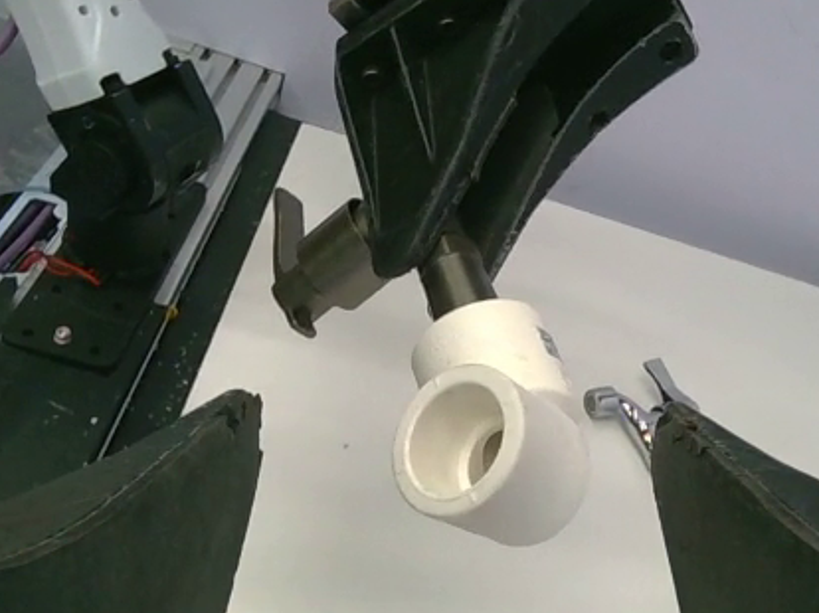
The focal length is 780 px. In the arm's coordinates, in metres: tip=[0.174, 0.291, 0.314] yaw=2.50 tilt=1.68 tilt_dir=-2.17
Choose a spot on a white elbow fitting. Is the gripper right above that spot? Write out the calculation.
White elbow fitting: pixel (531, 461)
Going straight down, the gripper lands at: (415, 480)
Error right in the image ≈ 0.019 m
Error up in the image ≈ -0.002 m
Image right, in the arm's axes = (cos(yaw), sin(yaw)) = (cos(2.50), sin(2.50)) = (-0.801, 0.598)
Image up, in the arm's axes = (-sin(yaw), cos(yaw)) = (-0.598, -0.801)
Move = error right * image right + error up * image up = 0.019 * (-0.801, 0.598) + (-0.002) * (-0.598, -0.801) = (-0.014, 0.013) m
New position = tip + move = (0.174, 0.291) + (-0.014, 0.013) = (0.160, 0.304) m
Distance to move = sqrt((-0.014)^2 + 0.013^2) = 0.019 m
Lined up (within 0.02 m)? 0.019 < 0.02, so yes
